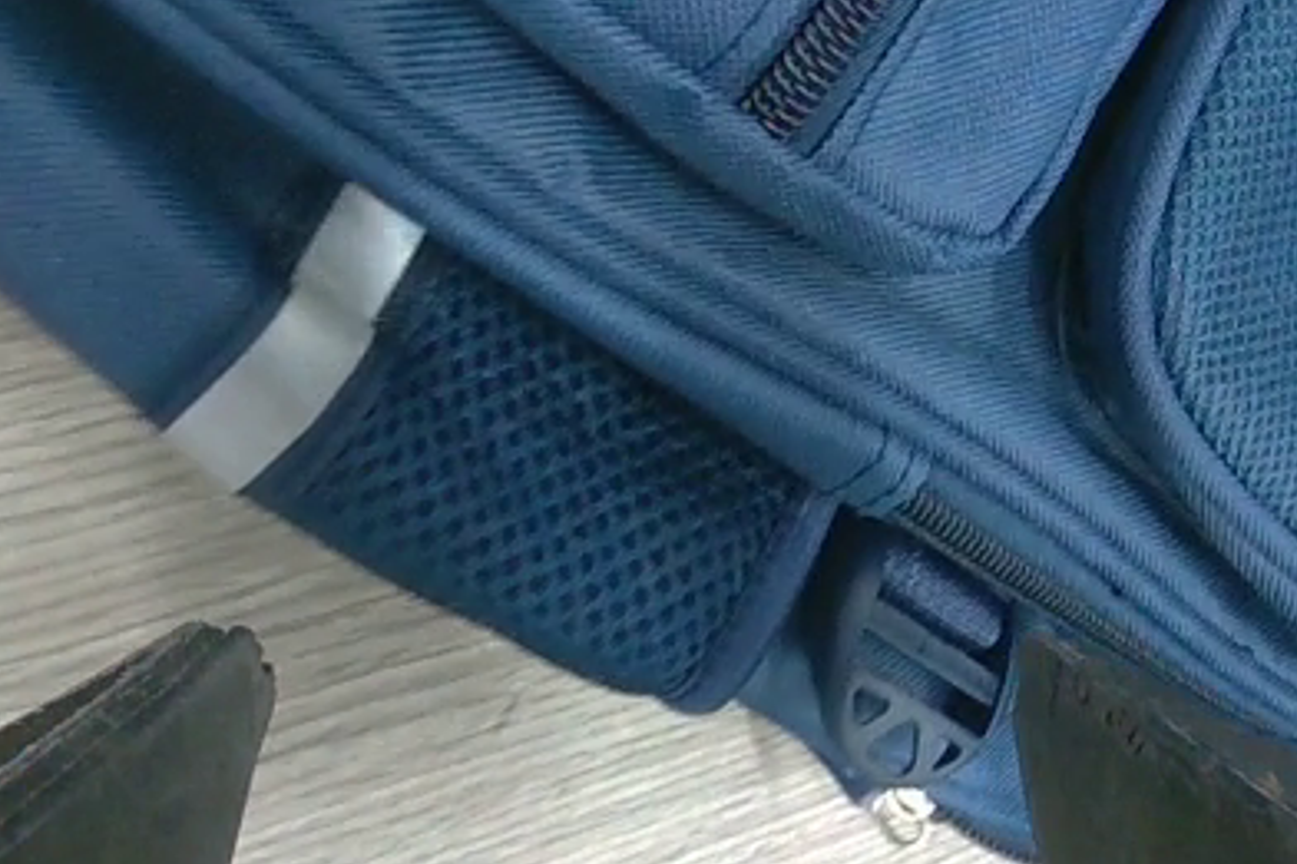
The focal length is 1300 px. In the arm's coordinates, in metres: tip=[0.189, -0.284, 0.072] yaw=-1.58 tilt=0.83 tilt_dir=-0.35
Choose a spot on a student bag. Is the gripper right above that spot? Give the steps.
Student bag: at (696, 4)
Going straight down, the gripper lands at: (606, 646)
Error right in the picture ≈ 0.003 m
Error up in the picture ≈ 0.071 m
Picture right, in the arm's axes = (cos(yaw), sin(yaw)) = (cos(-1.58), sin(-1.58)) = (-0.009, -1.000)
Picture up, in the arm's axes = (-sin(yaw), cos(yaw)) = (1.000, -0.009)
Move = error right × picture right + error up × picture up = 0.003 × (-0.009, -1.000) + 0.071 × (1.000, -0.009) = (0.071, -0.004) m
New position = tip + move = (0.189, -0.284) + (0.071, -0.004) = (0.260, -0.288) m
Length of the move = √(0.071² + (-0.004)²) = 0.071 m
Lined up (within 0.02 m)? 0.071 ≥ 0.02, so no
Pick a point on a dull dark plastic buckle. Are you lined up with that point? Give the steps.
Dull dark plastic buckle: at (921, 667)
Going straight down, the gripper lands at: (606, 646)
Error right in the picture ≈ 0.045 m
Error up in the picture ≈ -0.006 m
Picture right, in the arm's axes = (cos(yaw), sin(yaw)) = (cos(-1.58), sin(-1.58)) = (-0.009, -1.000)
Picture up, in the arm's axes = (-sin(yaw), cos(yaw)) = (1.000, -0.009)
Move = error right × picture right + error up × picture up = 0.045 × (-0.009, -1.000) + (-0.006) × (1.000, -0.009) = (-0.006, -0.045) m
New position = tip + move = (0.189, -0.284) + (-0.006, -0.045) = (0.183, -0.329) m
Length of the move = √((-0.006)² + (-0.045)²) = 0.045 m
Lined up (within 0.02 m)? 0.045 ≥ 0.02, so no
